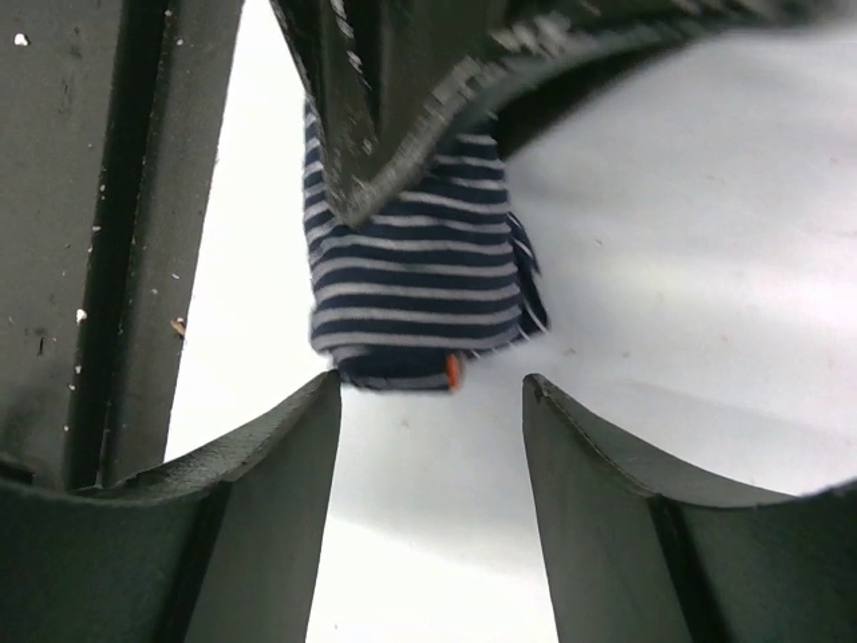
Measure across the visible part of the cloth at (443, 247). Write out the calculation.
Real size ≈ 7.1 cm
Edges: (308, 247), (530, 247)
Size in pixels = 530 − 308 = 222 px
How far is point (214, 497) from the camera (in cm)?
6.6
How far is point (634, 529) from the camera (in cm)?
6.6
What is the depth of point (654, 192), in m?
0.176
